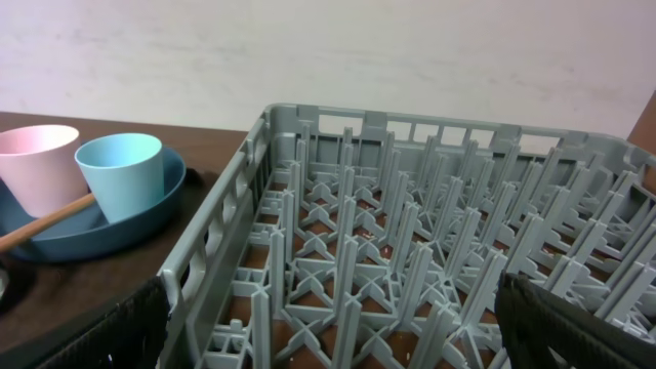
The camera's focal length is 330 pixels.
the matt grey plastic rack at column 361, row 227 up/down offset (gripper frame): down by 13cm
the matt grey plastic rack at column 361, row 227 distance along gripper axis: 25cm
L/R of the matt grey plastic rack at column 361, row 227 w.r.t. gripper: right
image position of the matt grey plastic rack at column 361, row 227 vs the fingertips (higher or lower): higher
